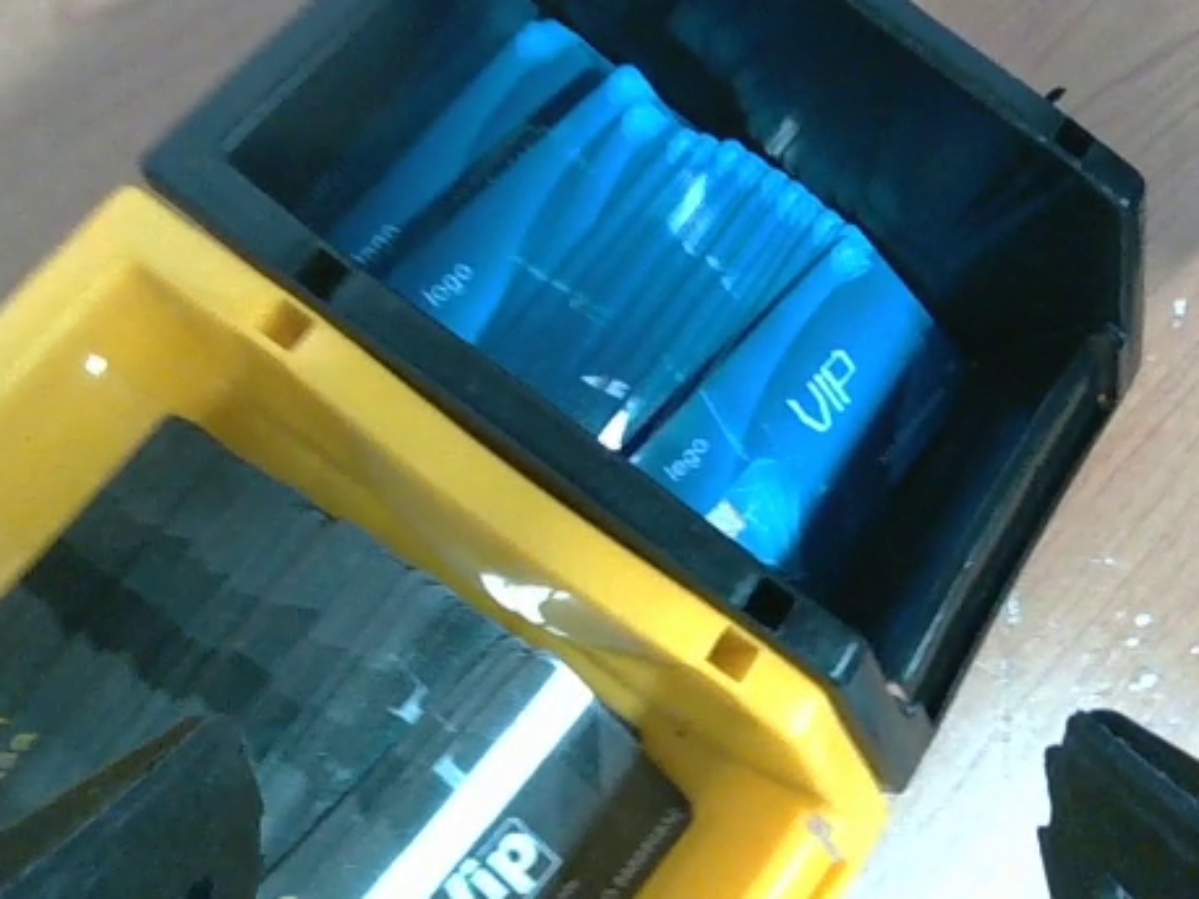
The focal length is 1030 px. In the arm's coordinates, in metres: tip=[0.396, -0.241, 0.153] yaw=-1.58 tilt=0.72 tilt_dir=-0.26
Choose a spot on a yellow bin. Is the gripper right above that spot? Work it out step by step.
Yellow bin: at (147, 325)
Where the gripper would land: (524, 724)
Error right in the picture ≈ -0.071 m
Error up in the picture ≈ 0.067 m
Picture right, in the arm's axes = (cos(yaw), sin(yaw)) = (cos(-1.58), sin(-1.58)) = (-0.009, -1.000)
Picture up, in the arm's axes = (-sin(yaw), cos(yaw)) = (1.000, -0.009)
Move = error right × picture right + error up × picture up = -0.071 × (-0.009, -1.000) + 0.067 × (1.000, -0.009) = (0.068, 0.070) m
Goal = tip + move = (0.396, -0.241) + (0.068, 0.070) = (0.464, -0.171) m
Distance to move = √(0.068² + 0.070²) = 0.098 m
Lined up (within 0.02 m)? 0.098 ≥ 0.02, so no
